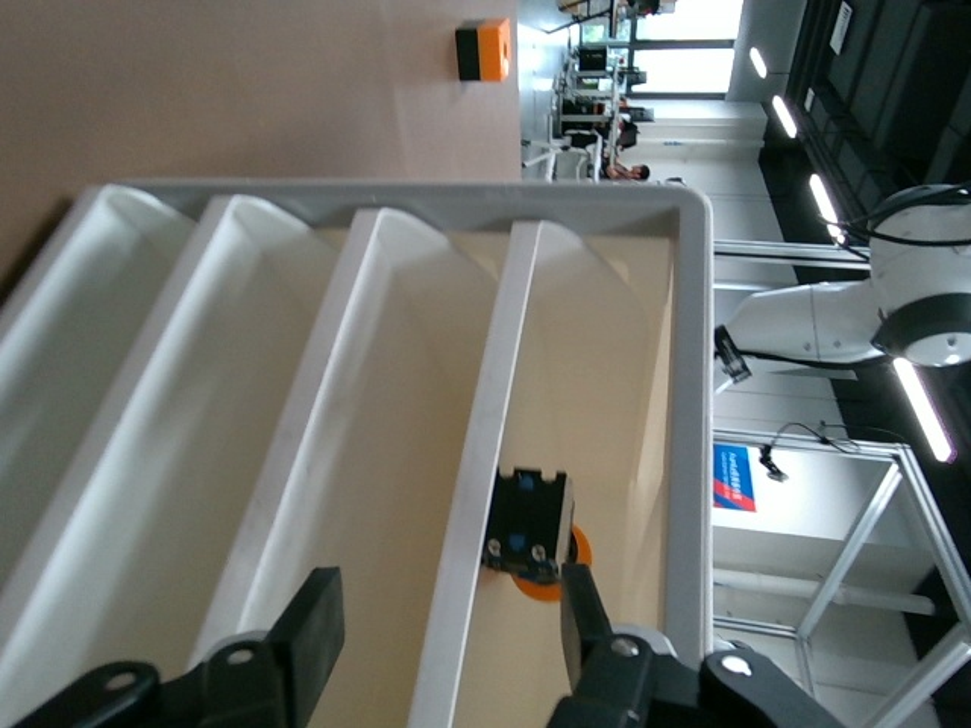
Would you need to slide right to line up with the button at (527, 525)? yes
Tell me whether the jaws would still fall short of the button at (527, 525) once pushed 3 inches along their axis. no
